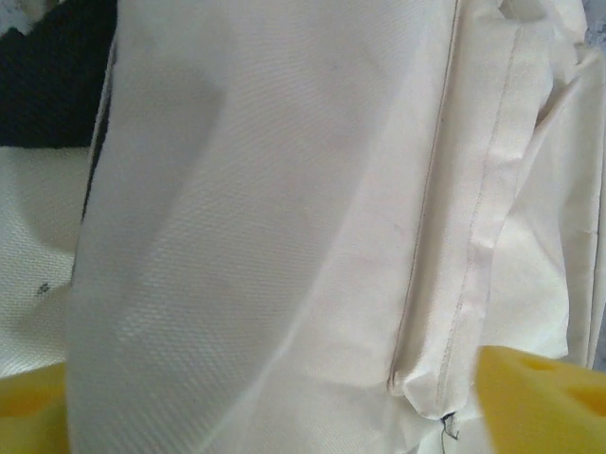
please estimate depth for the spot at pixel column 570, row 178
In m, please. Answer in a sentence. The depth of the spot at pixel column 570, row 178 is 0.302 meters.
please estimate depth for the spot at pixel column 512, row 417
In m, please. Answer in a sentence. The depth of the spot at pixel column 512, row 417 is 0.078 meters.
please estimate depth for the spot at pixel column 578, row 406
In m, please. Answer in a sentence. The depth of the spot at pixel column 578, row 406 is 0.063 meters.
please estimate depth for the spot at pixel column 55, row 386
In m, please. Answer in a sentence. The depth of the spot at pixel column 55, row 386 is 0.071 meters.
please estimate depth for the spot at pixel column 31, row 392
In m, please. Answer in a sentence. The depth of the spot at pixel column 31, row 392 is 0.070 meters.
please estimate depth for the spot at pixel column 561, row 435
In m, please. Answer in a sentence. The depth of the spot at pixel column 561, row 435 is 0.063 meters.
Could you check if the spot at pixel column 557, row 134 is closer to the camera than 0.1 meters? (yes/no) no
